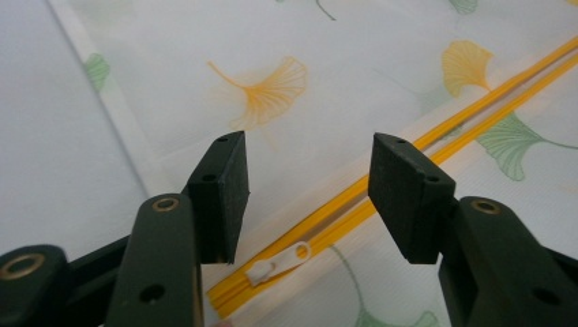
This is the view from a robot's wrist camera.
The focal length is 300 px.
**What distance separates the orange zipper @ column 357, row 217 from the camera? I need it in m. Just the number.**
0.135

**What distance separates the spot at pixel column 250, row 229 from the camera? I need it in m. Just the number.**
0.131

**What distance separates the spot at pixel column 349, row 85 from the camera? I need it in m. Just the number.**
0.170

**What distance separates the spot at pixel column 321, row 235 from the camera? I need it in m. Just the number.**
0.130

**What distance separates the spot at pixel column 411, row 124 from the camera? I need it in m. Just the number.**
0.160

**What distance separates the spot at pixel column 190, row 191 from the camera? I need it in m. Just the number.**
0.077

